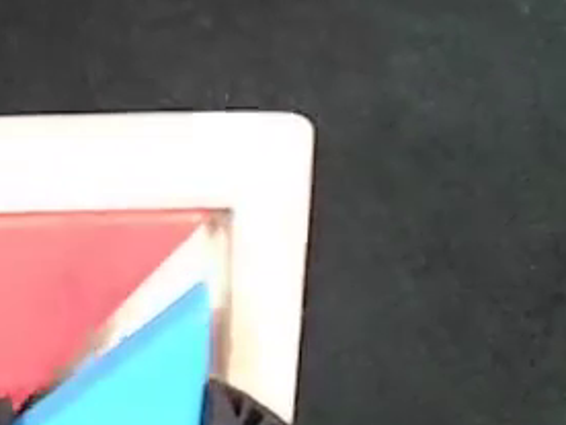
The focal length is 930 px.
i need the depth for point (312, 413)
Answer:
15.4 cm, roughly.
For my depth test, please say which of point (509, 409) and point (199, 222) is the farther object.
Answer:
Point (509, 409) is the farther one.
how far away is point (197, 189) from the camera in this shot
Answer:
It's roughly 13.5 cm from the lens.
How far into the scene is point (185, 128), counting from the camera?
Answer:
The depth is 13.2 cm.
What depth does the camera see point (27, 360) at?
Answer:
About 13.8 cm.
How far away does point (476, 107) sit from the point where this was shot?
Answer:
Roughly 14.3 cm from the viewpoint.
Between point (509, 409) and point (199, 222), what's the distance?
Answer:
Just about 6.4 cm.
